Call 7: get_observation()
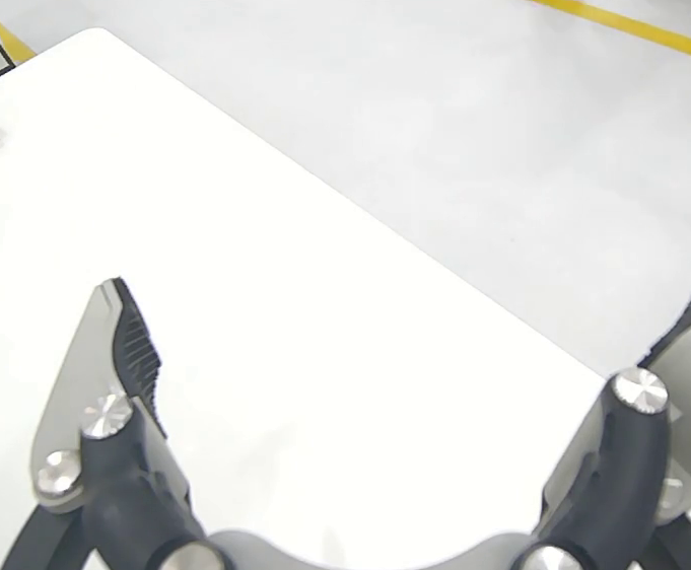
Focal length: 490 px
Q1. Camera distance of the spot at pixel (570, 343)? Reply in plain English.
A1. It's roughly 96 centimeters from the lens.

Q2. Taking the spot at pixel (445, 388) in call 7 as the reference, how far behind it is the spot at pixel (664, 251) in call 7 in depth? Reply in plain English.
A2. 68 centimeters more distance.

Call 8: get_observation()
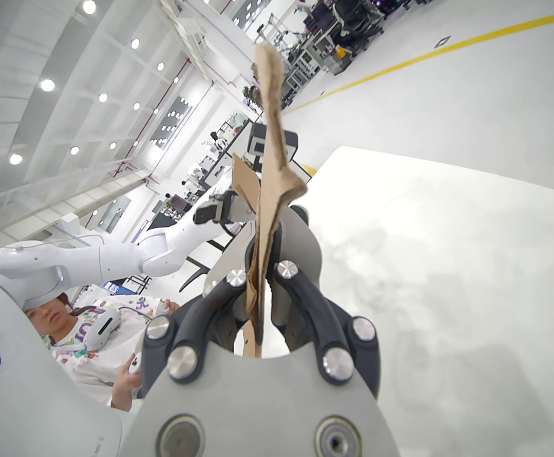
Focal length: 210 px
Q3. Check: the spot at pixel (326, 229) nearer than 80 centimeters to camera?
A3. yep

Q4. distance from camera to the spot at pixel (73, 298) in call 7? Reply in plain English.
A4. 44 centimeters.

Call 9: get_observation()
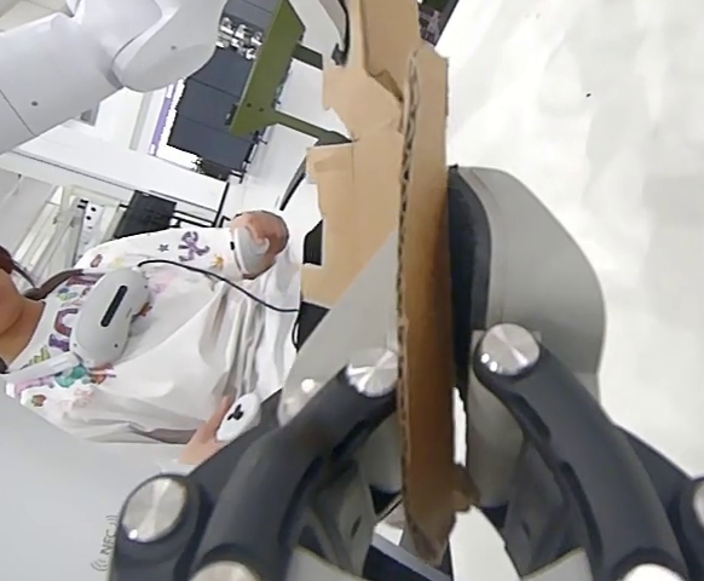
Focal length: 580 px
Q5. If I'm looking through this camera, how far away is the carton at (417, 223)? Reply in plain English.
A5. About 10 centimeters.

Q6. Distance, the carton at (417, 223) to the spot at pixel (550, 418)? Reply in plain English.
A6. It comes to 4 centimeters.

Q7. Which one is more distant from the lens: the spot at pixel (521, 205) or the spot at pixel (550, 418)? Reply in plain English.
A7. That would be the spot at pixel (521, 205).

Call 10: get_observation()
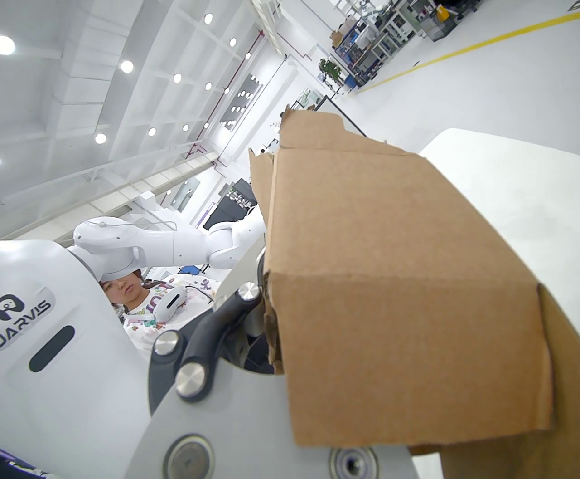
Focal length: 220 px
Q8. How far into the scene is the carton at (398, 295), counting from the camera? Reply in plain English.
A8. The camera is 6 centimeters from the carton at (398, 295).

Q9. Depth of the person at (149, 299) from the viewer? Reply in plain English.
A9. Its depth is about 88 centimeters.

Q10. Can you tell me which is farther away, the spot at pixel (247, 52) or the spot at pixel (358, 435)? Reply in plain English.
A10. The spot at pixel (247, 52), it's more distant.

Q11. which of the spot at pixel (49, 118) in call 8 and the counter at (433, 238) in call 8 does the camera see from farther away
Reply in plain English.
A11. That's the spot at pixel (49, 118) in call 8.

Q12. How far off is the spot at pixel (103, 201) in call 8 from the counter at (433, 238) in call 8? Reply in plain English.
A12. About 661 centimeters.

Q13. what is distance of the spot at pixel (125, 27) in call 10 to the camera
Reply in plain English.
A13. It's 295 centimeters away.

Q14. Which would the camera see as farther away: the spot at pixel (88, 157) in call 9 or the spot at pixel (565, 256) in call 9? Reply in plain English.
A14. Farther: the spot at pixel (88, 157) in call 9

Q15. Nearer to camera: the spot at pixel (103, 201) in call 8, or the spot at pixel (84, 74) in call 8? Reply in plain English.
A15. The spot at pixel (84, 74) in call 8 is closest.

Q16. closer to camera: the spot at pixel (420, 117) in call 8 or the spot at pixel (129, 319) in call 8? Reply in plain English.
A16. I'd say the spot at pixel (129, 319) in call 8.

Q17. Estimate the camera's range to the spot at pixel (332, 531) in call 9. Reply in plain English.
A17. Maybe 8 centimeters.

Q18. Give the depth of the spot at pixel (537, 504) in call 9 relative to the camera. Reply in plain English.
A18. Maybe 8 centimeters.

